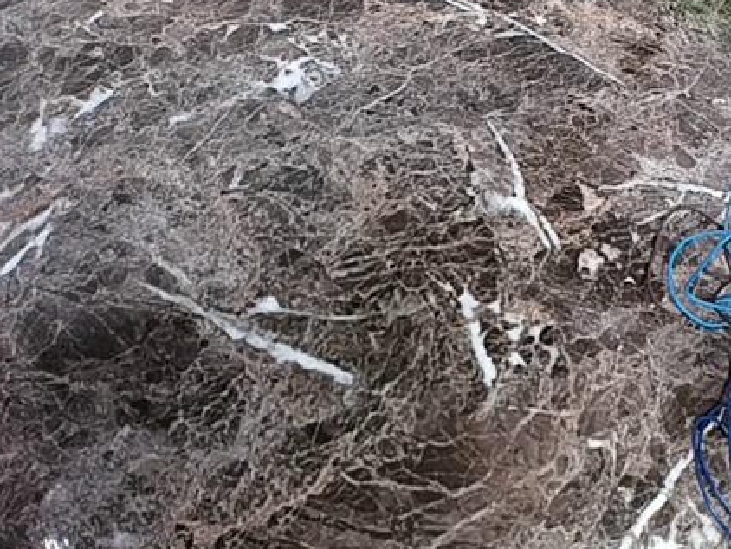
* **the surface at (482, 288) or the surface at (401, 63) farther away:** surface at (401, 63)
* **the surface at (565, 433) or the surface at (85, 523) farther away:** surface at (565, 433)
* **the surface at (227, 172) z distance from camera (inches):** 9.3
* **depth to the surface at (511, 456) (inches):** 8.4
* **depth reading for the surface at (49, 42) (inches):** 9.7
